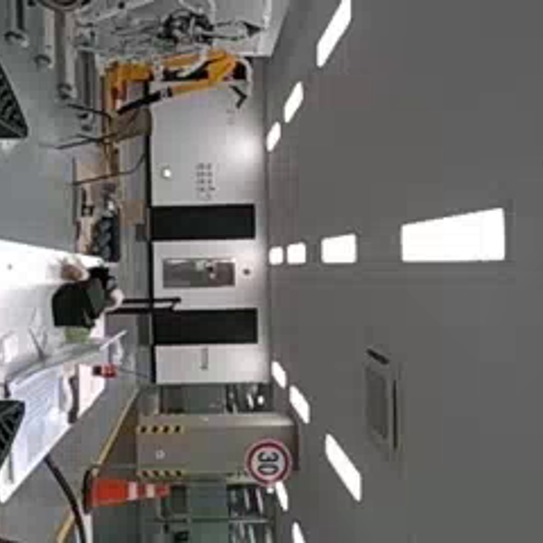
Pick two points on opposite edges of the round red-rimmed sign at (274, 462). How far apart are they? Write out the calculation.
True span ≈ 47.3 cm
Opposite edges: (245, 462), (290, 462)
Span in pixels = 290 - 245 = 45 px
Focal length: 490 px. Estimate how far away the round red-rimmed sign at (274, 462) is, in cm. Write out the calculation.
Distance from the camera = focal length × true span / span in pixels = 490 × 47.3 / 45 = 515.0 cm
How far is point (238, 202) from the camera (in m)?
8.154
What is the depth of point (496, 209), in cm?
252.7
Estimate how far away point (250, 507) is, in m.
10.163
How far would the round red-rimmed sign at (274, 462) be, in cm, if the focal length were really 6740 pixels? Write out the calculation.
Distance from the camera = focal length × true span / span in pixels = 6740 × 47.3 / 45 = 7084.5 cm
